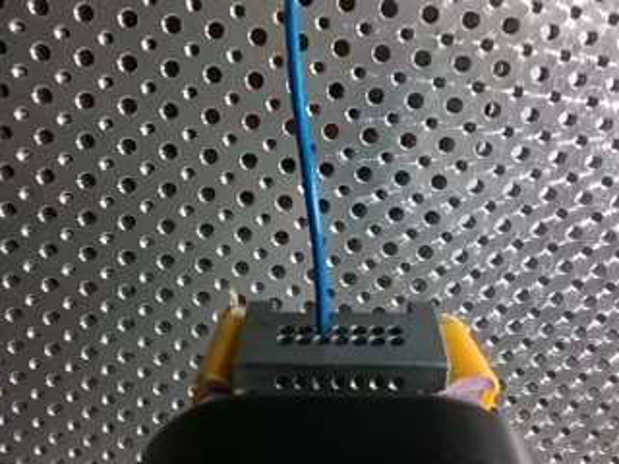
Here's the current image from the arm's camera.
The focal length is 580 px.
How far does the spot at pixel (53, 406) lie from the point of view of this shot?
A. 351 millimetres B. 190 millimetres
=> A
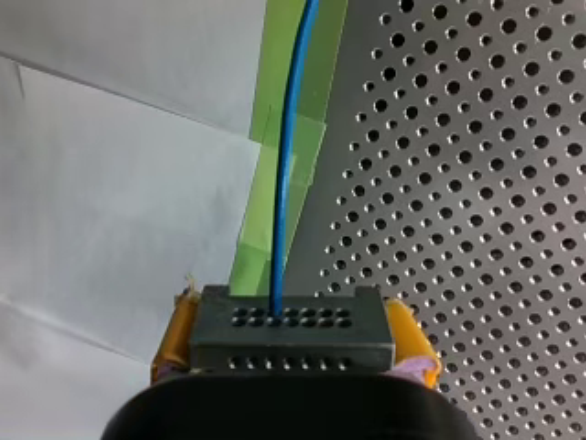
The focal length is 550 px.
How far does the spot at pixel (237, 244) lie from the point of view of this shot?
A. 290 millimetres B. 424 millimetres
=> B
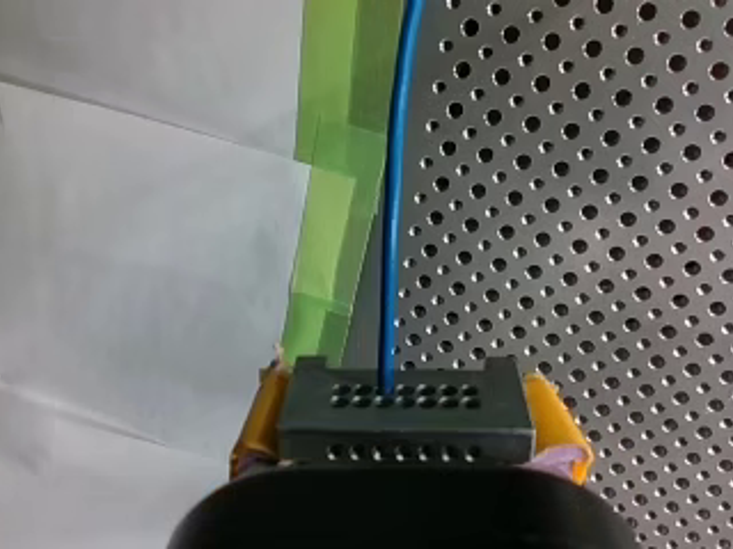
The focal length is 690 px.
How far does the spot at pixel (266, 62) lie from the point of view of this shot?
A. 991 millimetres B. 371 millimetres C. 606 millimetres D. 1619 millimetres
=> B
